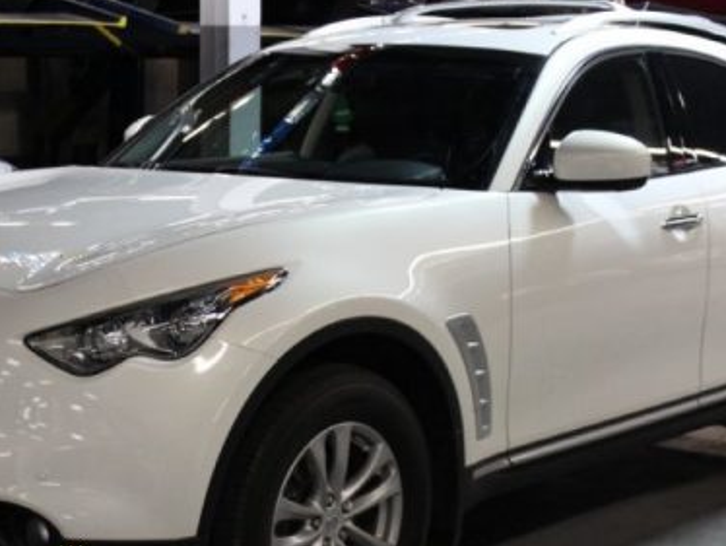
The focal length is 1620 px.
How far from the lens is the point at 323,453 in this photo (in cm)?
381

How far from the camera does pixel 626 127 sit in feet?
16.5

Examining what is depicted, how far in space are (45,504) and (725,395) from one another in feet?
8.73

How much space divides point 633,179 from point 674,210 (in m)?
0.42

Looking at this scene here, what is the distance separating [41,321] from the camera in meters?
3.48

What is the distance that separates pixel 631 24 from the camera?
5365 millimetres

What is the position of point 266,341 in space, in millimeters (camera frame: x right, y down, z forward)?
(-215, 152, 3614)

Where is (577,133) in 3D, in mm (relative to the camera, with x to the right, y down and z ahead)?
(593, -386, 4527)

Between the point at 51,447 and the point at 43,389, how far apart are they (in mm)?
127

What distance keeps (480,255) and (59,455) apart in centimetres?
134

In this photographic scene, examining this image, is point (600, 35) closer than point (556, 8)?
Yes

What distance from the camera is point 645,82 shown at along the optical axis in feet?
16.8

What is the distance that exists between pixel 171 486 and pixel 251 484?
21 centimetres

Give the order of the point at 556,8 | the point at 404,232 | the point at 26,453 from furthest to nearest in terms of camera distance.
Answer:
the point at 556,8 → the point at 404,232 → the point at 26,453

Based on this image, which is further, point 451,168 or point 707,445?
point 707,445

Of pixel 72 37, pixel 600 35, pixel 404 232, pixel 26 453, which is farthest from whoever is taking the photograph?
pixel 72 37

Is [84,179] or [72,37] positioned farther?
[72,37]

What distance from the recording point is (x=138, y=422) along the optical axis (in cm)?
344

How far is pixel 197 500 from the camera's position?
138 inches

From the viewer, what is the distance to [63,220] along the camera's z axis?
3.99 m

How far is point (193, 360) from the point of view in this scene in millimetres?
3516

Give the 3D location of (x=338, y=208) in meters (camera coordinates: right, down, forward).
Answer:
(-0.06, -0.16, 4.08)

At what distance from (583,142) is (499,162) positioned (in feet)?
0.76
